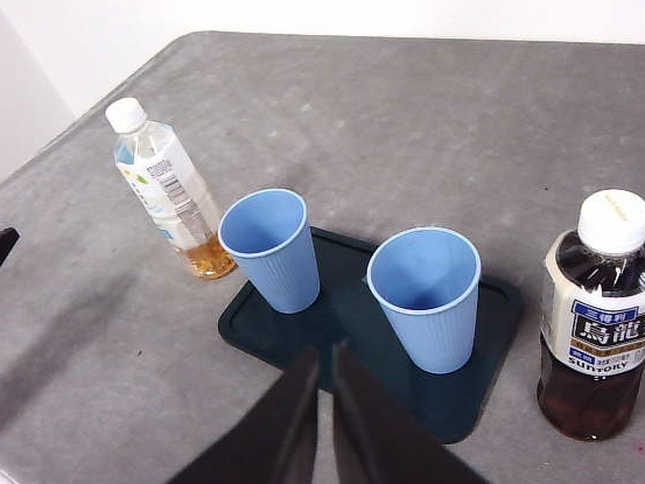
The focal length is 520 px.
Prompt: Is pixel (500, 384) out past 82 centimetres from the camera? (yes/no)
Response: No.

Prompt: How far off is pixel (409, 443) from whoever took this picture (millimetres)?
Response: Approximately 80 millimetres.

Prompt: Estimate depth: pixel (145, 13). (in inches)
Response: Approximately 43.0 inches.

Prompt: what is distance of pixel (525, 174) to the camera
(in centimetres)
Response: Approximately 57.4 centimetres.

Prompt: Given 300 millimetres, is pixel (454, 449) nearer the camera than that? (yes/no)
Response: No.

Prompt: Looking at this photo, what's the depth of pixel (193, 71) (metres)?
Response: Approximately 0.938 metres.

